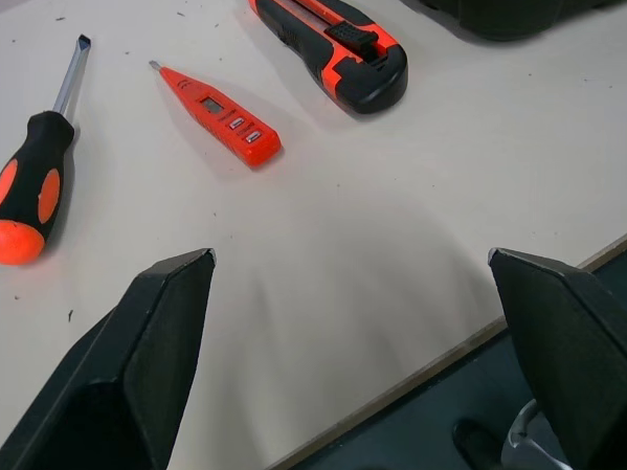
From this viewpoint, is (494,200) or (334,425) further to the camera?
(494,200)

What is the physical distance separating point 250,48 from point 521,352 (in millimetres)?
197

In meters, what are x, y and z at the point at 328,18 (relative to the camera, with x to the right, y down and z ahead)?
(0.007, -0.108, 0.207)

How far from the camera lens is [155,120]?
7.86 inches

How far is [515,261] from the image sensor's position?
0.302 ft

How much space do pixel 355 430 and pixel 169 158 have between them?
0.134 m

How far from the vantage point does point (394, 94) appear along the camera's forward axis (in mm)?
178

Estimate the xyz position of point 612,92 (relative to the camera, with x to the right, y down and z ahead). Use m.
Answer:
(0.117, -0.056, 0.160)

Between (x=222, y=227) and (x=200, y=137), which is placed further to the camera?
(x=200, y=137)

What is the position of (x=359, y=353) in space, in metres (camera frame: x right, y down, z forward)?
(0.014, 0.036, 0.124)

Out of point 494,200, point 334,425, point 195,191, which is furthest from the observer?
point 195,191

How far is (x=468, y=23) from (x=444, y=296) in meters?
0.136

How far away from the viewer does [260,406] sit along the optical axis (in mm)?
119

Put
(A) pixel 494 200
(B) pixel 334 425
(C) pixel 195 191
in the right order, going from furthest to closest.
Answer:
(C) pixel 195 191
(A) pixel 494 200
(B) pixel 334 425

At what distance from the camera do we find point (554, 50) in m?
0.178

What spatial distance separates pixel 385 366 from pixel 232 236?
0.237 feet

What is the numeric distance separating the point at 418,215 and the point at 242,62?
12.9 cm

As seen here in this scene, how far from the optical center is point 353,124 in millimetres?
177

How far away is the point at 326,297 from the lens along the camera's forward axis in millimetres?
135

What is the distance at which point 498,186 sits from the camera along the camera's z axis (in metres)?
0.146

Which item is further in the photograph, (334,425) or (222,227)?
(222,227)

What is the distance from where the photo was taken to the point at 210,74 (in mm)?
213

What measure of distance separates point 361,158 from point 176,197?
0.252 ft
